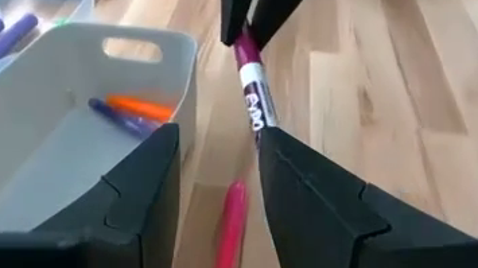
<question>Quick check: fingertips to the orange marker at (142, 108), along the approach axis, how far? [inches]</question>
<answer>10.0</answer>
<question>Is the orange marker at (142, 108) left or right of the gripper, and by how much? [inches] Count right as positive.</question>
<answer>-2.0</answer>
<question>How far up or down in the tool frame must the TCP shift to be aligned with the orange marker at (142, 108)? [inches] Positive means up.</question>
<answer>-4.2</answer>
